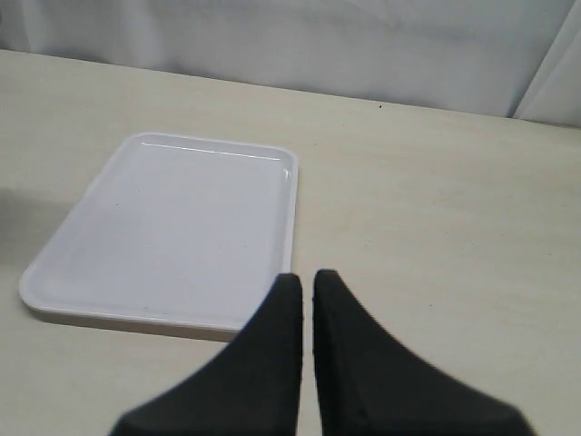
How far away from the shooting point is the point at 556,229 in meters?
0.477

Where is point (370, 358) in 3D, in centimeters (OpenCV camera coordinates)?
(1.3, 2.6, 7.3)

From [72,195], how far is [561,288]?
456mm

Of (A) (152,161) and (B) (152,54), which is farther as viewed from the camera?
(B) (152,54)

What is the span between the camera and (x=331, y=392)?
0.080 meters

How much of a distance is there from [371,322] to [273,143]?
0.476 meters

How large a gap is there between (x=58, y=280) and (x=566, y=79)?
0.680 m

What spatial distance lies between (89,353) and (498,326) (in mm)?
304

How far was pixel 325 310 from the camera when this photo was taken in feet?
0.304

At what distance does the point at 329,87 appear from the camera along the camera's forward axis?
700 mm

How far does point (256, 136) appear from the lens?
0.564 m

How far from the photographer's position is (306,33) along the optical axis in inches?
25.76

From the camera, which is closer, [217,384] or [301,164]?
[217,384]

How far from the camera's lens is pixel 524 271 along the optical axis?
0.415 metres

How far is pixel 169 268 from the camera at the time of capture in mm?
366

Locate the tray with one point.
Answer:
[172,227]

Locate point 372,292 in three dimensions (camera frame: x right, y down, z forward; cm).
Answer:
(6.9, 7.7, 37.1)

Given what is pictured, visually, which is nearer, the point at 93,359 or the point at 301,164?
the point at 93,359
